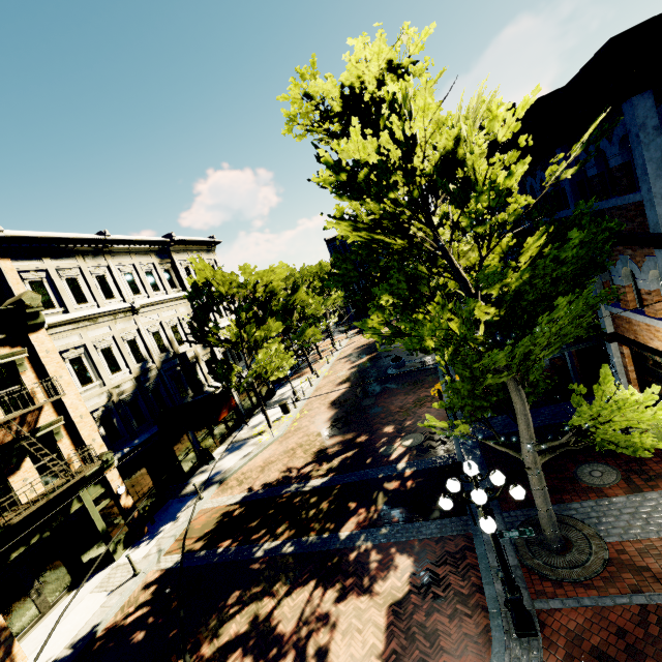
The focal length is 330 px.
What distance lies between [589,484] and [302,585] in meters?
8.38

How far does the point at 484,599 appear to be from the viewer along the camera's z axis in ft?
24.1

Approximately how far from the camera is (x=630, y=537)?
732 centimetres

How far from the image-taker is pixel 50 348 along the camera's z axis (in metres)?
13.7

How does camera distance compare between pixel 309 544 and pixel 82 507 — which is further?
pixel 82 507

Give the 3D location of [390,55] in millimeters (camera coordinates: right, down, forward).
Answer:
(2047, -9486, 11391)

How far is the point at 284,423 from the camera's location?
21.7 meters

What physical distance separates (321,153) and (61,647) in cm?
1611

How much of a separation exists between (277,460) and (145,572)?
6.85 meters

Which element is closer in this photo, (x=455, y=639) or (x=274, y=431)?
(x=455, y=639)

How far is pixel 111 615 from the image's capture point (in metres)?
10.9

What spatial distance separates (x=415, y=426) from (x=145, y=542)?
42.3 ft

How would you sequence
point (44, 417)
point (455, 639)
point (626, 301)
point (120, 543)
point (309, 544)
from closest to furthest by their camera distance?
point (455, 639), point (626, 301), point (309, 544), point (44, 417), point (120, 543)

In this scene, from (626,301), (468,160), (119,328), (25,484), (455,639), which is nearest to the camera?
(468,160)

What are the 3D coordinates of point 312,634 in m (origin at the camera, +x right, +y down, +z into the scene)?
(-0.44, 7.33, 7.99)

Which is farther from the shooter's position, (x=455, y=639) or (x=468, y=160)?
(x=455, y=639)

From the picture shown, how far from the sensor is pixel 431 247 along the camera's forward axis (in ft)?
26.2

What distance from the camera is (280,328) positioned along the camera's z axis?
21.8 metres

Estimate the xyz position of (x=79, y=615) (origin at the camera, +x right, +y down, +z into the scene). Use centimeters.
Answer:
(-870, 984, 1143)

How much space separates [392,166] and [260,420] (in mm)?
21223

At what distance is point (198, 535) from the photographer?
44.7 feet

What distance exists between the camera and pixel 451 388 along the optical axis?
810cm

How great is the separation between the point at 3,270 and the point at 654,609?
72.4ft
